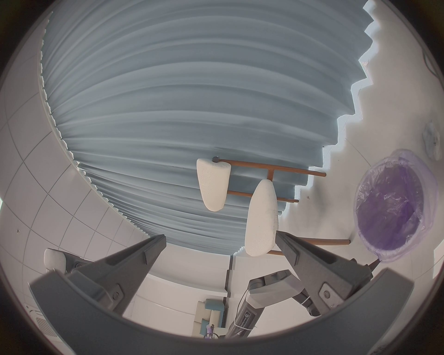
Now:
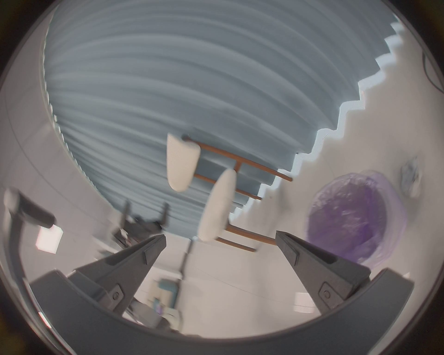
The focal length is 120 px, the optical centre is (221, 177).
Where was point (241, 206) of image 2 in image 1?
[280, 213]
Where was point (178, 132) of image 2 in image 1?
[205, 155]
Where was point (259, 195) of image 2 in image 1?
[295, 197]
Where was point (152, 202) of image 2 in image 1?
[191, 226]
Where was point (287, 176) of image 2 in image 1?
[319, 172]
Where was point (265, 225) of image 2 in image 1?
[309, 227]
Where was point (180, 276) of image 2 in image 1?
[225, 294]
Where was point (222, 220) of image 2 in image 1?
[273, 232]
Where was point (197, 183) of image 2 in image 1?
[232, 200]
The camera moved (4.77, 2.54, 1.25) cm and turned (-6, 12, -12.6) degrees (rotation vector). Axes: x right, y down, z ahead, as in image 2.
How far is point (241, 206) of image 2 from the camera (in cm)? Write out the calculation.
In image 1: (280, 213)
Lens distortion: too large to triangulate
Depth ≈ 119.1 cm
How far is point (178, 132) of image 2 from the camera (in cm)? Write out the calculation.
In image 1: (205, 155)
Lens distortion: small
Corrected for the turn = (205, 155) rotated by (6, -12, 12.6) degrees = (185, 134)
Shift in x = 185 − 178 = 7 px, too small to triangulate
Depth ≈ 72.0 cm
